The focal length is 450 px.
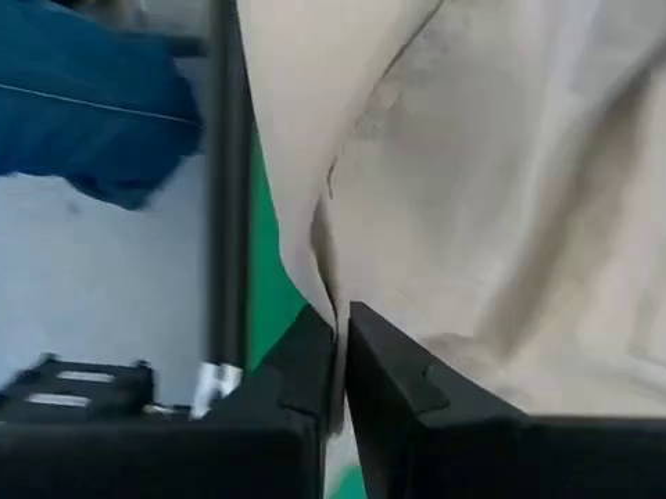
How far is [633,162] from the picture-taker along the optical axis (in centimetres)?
20.1

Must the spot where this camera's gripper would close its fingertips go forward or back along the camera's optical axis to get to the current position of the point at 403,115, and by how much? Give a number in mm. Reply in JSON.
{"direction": "forward", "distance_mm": 67}

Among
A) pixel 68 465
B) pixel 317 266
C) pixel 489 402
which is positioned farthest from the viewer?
pixel 317 266

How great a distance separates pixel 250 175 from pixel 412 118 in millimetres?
86

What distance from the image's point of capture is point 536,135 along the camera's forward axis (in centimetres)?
18.4

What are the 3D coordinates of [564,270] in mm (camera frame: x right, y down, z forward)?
(102, 10, 207)

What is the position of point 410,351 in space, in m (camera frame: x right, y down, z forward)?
(0.013, 0.017, 0.077)

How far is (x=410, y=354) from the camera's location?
7.6cm

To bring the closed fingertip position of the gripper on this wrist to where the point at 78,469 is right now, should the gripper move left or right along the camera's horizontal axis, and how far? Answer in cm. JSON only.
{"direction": "left", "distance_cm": 2.1}

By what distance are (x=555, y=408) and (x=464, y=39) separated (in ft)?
0.539

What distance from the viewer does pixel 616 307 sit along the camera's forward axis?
0.688 ft

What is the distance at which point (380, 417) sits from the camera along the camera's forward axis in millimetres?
73

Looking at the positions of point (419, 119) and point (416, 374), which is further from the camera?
point (419, 119)

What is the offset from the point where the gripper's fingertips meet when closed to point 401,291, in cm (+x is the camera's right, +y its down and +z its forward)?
(2.5, -0.2, 7.1)

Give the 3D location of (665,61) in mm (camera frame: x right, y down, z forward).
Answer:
(133, -75, 190)

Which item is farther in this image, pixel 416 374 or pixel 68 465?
pixel 416 374

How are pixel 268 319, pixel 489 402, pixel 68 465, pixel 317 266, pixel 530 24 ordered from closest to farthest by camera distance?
1. pixel 68 465
2. pixel 489 402
3. pixel 317 266
4. pixel 530 24
5. pixel 268 319

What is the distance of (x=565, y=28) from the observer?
17.7 cm

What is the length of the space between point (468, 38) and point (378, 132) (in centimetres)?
4.7

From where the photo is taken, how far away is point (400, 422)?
0.063 m

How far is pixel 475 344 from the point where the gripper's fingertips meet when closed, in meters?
0.103

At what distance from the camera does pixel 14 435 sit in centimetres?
3.2

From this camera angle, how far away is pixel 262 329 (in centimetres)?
23.8

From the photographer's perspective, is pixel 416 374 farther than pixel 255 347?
No

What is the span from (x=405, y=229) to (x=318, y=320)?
100 millimetres

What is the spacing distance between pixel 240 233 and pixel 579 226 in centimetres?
15.7
